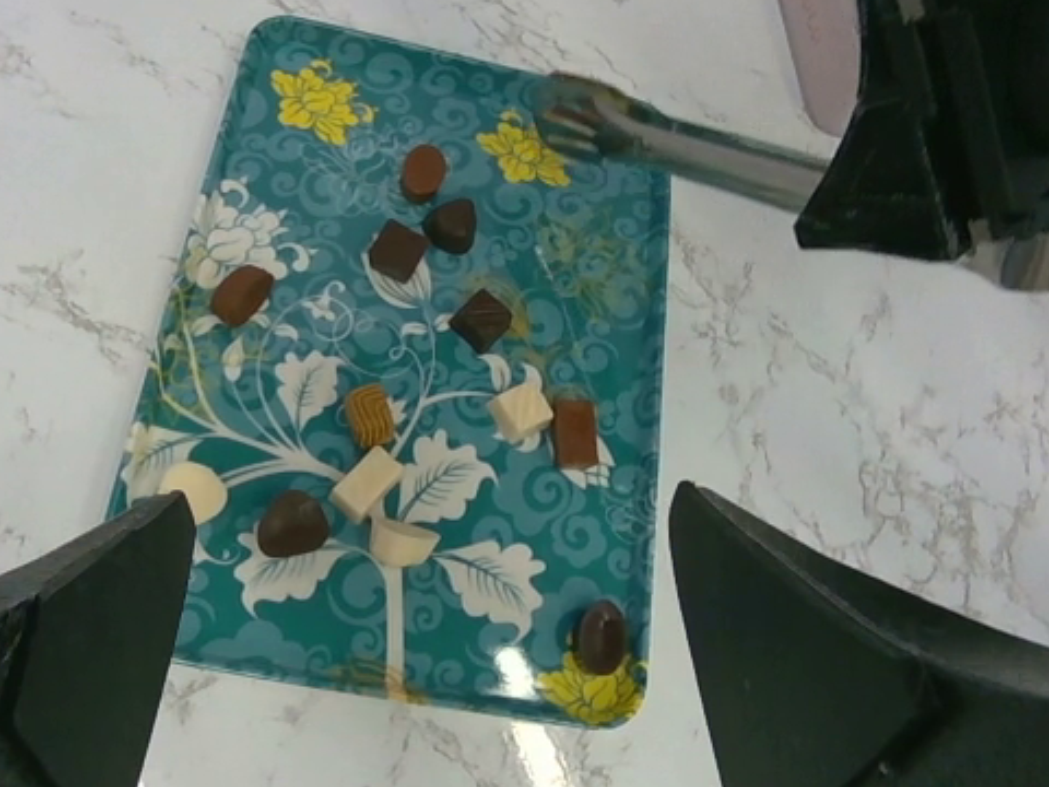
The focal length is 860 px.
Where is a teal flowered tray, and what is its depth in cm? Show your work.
Pixel: (464, 630)
Edges: (160, 326), (657, 416)
Span in pixels = sqrt((657 - 160)**2 + (416 - 326)**2) = 505 px
Real span ~ 26.8 cm
Distance from the camera = focal length * real span / span in pixels = 860 * 26.8 / 505 = 45.6 cm
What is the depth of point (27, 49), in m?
0.493
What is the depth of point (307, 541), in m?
0.400
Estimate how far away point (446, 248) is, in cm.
48.6
